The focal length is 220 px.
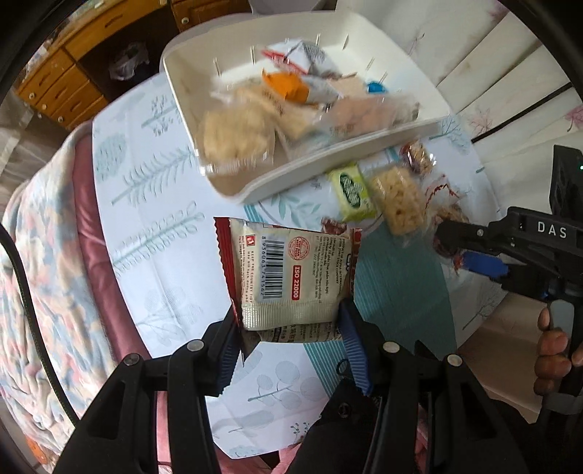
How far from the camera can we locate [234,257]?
9.8 centimetres

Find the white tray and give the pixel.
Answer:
(328, 160)

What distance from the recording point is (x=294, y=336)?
0.106 metres

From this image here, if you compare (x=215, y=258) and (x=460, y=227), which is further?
(x=215, y=258)

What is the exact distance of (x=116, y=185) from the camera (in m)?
0.249

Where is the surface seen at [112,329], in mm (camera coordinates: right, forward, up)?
(-404, 367, -185)

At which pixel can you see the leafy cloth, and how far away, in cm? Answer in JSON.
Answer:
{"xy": [145, 204], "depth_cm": 25.2}

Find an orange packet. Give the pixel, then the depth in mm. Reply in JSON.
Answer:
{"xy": [288, 85], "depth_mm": 203}

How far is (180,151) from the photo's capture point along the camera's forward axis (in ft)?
0.849

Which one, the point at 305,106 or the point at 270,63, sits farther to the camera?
the point at 270,63

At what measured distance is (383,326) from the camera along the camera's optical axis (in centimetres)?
27.0

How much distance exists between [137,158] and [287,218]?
0.784 feet

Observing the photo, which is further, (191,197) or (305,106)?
(191,197)

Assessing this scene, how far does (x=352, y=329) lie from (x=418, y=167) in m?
0.268

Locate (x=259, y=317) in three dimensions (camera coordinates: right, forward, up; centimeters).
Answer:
(-1.4, 9.8, -3.1)

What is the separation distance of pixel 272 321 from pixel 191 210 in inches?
8.28

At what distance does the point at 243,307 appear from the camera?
97 millimetres

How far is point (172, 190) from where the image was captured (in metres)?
0.256

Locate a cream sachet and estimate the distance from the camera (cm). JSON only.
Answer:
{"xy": [288, 269], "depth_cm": 10.2}

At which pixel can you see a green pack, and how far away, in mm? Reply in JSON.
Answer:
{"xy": [351, 191], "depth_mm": 256}

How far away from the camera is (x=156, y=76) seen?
0.258 m

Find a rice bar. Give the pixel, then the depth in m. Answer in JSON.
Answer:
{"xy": [399, 204], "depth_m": 0.251}

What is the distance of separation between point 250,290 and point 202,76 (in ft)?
1.112
